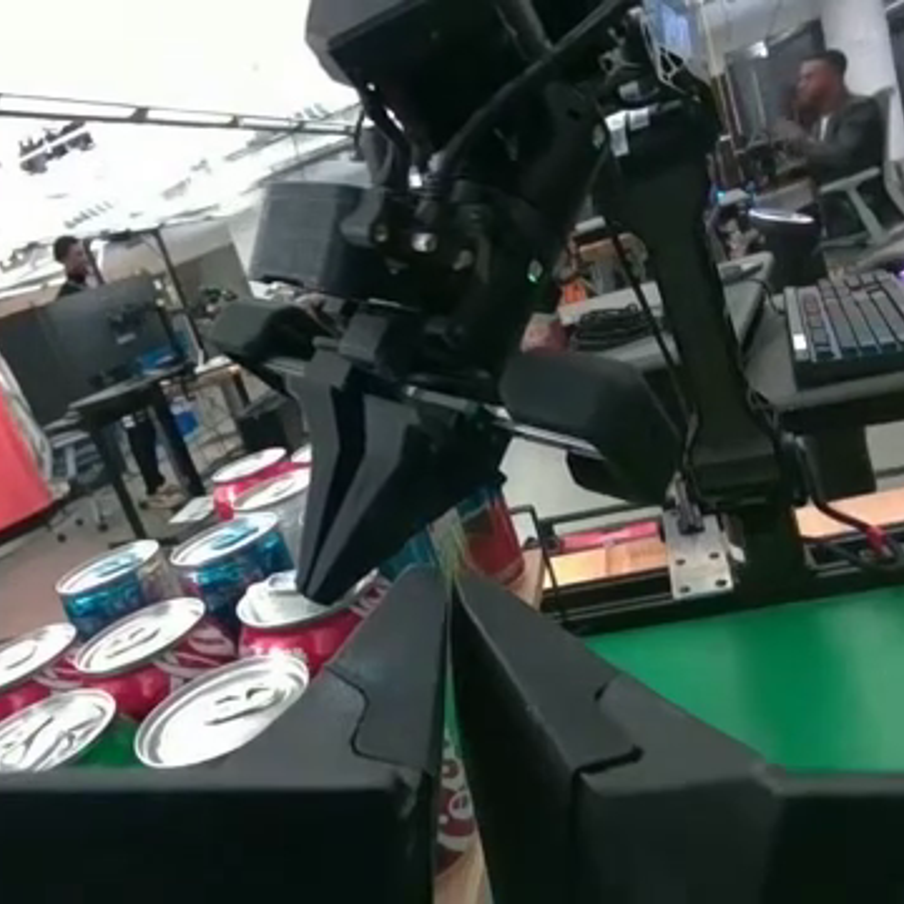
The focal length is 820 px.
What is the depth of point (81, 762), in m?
0.241
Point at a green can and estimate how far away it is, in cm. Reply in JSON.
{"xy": [71, 731], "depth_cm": 25.3}
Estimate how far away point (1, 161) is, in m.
5.018
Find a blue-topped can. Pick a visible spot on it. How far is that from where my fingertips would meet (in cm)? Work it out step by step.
Where the fingertips would meet: at (446, 601), depth: about 11.0 cm
Blue-topped can: at (121, 581), depth: about 37.3 cm
Ahead = object depth - fingertip depth = 37.3 - 11.0 = 26.3 cm
Right of the fingertips: about -12.5 cm
Down from the fingertips: about 3.7 cm
Total distance = sqrt(ahead^2 + right^2 + down^2) = sqrt(26.3^2 + (-12.5)^2 + 3.7^2) = 29.4 cm
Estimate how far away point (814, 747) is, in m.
0.549
